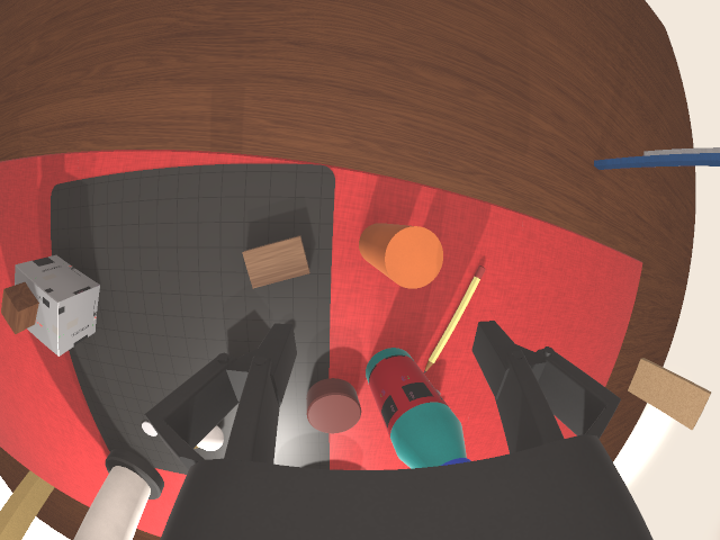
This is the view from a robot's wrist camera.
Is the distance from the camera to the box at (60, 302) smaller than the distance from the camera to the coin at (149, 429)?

Yes

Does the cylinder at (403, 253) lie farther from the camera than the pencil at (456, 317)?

No

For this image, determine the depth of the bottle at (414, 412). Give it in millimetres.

~164 mm

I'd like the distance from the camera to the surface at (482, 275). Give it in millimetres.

~250 mm

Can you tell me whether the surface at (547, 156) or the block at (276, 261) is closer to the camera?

The block at (276, 261)

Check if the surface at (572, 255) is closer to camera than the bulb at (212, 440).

No

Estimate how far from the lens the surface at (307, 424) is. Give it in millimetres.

~255 mm

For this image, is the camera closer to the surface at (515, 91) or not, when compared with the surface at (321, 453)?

No

